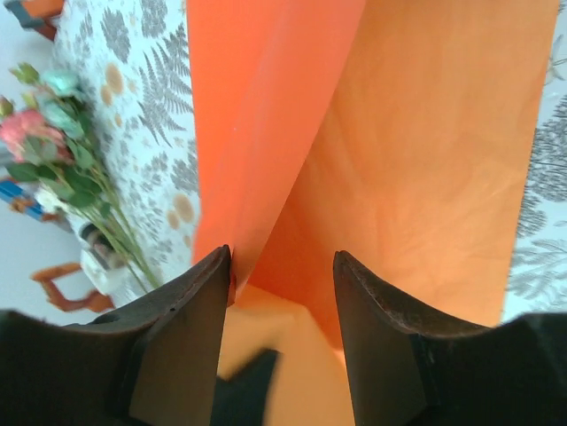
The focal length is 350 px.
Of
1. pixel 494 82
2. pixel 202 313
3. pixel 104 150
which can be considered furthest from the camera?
pixel 104 150

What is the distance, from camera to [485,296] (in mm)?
254

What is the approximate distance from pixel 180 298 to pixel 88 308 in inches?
35.72

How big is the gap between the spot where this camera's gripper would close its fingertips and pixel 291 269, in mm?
163

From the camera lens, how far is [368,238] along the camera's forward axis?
10.95 inches

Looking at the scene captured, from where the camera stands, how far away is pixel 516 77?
0.197 m

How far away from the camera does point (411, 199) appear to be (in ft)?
0.826

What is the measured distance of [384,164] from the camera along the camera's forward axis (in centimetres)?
25.2

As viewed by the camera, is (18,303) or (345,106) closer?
(345,106)

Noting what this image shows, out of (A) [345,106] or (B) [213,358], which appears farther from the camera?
(A) [345,106]

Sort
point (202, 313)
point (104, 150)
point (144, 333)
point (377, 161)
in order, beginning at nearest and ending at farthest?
point (144, 333) < point (202, 313) < point (377, 161) < point (104, 150)

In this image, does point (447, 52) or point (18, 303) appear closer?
point (447, 52)

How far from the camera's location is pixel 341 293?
129 millimetres

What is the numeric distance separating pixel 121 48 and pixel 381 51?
0.346 meters

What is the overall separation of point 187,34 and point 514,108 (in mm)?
272

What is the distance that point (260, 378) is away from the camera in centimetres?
21.2

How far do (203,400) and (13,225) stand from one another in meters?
0.918

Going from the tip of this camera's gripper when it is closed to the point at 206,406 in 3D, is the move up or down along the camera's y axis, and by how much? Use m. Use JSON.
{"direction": "down", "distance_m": 0.041}

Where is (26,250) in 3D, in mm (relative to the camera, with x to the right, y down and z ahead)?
(-599, 90, 797)

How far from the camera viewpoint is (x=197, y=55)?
317mm

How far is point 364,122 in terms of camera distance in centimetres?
24.7

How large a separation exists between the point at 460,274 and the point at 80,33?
1.802ft

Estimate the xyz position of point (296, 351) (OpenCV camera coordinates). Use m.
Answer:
(0.007, 0.094, 0.234)

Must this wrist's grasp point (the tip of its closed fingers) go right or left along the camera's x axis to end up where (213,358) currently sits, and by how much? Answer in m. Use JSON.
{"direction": "left", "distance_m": 0.022}

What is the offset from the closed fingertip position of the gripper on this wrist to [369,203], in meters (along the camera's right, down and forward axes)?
(0.067, -0.025, 0.119)

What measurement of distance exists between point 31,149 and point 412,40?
1.748ft

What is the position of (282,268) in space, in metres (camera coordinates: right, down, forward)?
(-0.003, 0.050, 0.309)
